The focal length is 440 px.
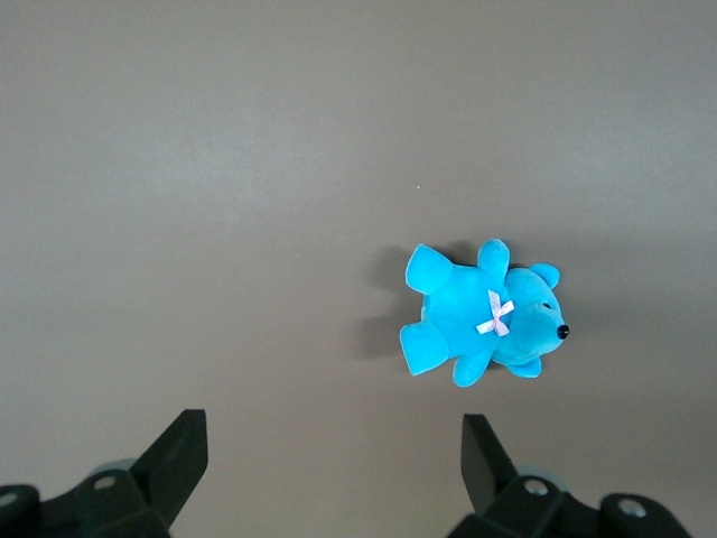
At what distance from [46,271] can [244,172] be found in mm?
292

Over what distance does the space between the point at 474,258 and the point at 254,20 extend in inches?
15.16

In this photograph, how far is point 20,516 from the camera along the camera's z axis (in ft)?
0.300

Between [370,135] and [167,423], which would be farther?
[167,423]

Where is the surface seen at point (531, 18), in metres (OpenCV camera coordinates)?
(0.189, -0.285, 0.480)

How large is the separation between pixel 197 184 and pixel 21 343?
1.068ft

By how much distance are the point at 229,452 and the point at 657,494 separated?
60.0 cm

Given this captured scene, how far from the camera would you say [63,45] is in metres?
0.507

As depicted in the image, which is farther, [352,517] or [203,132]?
[352,517]

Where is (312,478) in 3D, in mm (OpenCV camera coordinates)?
(-68, 277, 591)

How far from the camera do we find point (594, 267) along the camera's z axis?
522mm

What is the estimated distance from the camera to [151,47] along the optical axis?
0.502 metres

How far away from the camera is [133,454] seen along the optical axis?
63.9 cm

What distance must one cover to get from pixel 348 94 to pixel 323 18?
0.088 meters

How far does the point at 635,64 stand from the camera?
1.586 ft

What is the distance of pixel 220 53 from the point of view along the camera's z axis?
50.0 centimetres

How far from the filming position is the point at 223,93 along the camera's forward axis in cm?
50.9

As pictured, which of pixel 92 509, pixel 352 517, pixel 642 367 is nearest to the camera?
pixel 92 509

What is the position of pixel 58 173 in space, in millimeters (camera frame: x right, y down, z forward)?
(-373, -125, 532)

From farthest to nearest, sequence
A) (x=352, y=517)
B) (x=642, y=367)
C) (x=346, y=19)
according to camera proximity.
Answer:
(x=352, y=517), (x=642, y=367), (x=346, y=19)

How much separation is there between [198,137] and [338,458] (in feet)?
1.472

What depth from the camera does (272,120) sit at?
512 mm
